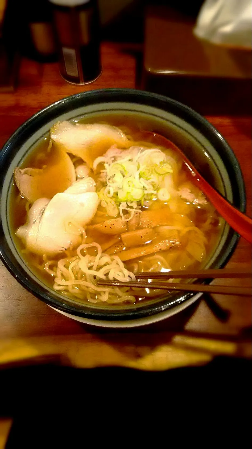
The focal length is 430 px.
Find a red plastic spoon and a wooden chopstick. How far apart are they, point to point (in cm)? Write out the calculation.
Red plastic spoon: pixel (209, 191), depth ≈ 40.9 cm
Wooden chopstick: pixel (180, 286), depth ≈ 32.6 cm
Difference across the image ≈ 8.8 cm
Depth difference = 40.9 − 32.6 = 8.3 cm
Distance = √(difference across the image² + depth difference²) = √(8.8² + 8.3²) = 12.1 cm
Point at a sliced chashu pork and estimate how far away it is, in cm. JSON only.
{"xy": [58, 221], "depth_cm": 40.4}
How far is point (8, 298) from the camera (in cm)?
39.8
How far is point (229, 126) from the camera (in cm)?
48.2
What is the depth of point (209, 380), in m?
0.402
